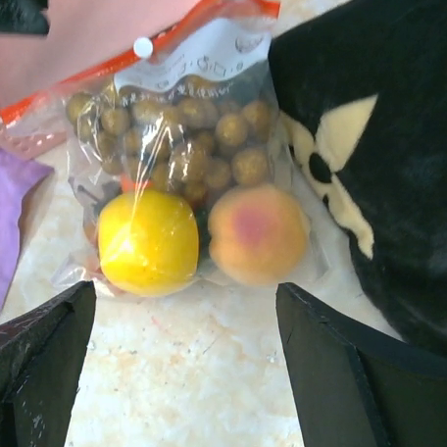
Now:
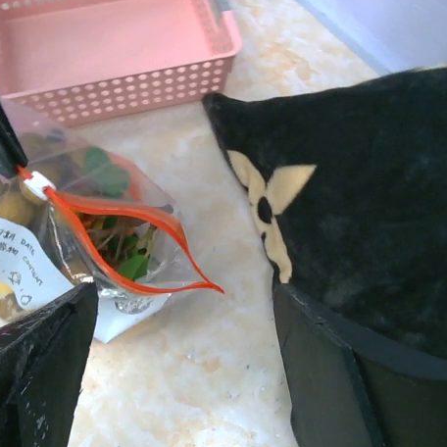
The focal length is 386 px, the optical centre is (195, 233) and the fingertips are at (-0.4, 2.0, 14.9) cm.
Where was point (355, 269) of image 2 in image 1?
out of view
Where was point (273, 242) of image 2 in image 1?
[341, 205]
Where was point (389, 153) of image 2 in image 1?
out of view
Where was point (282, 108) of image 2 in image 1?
[313, 33]
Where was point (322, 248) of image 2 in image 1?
[411, 202]
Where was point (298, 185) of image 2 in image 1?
[358, 128]
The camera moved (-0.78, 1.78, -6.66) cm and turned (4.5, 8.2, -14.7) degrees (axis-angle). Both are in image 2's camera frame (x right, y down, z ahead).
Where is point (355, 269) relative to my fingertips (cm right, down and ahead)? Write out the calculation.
In image 1: out of view, so can't triangulate
Depth ~ 30.0 cm
Right of the camera = (x - centre x) * depth / focal length = (355 - 195) * 30.0 / 386 = 12.4 cm
Down from the camera = (y - centre y) * depth / focal length = (269 - 233) * 30.0 / 386 = 2.8 cm
Offset = (right, down, depth) - fingertips = (12.4, 2.8, 30.0) - (-0.4, 2.0, 14.9) = (12.8, 0.8, 15.1) cm
Between the fingers? no
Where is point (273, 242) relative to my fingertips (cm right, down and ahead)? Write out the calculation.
In image 1: (341, 205)
Lens distortion: small
With the camera's turn undone = (341, 205) rotated by (-4.5, -8.2, 14.7) degrees = (280, 265)
Shift in y = 265 - 242 = 23 px
Pixels from centre = 265 - 233 = 32 px
Depth = (focal length * move down - pixels from centre * move ahead) / shift = (386 * 1.78 - 32 * (-6.66)) / 23 = (687.08 - (-213.12)) / 23 = 900.2 / 23 = 39.1 cm
Right of the camera = (x - centre x) * depth / focal length = (273 - 195) * 39.1 / 386 = 7.9 cm
Down from the camera = (y - centre y) * depth / focal length = (242 - 233) * 39.1 / 386 = 0.9 cm
Offset = (right, down, depth) - fingertips = (7.9, 0.9, 39.1) - (-0.4, 2.0, 14.9) = (8.3, -1.1, 24.2) cm
Between the fingers? no
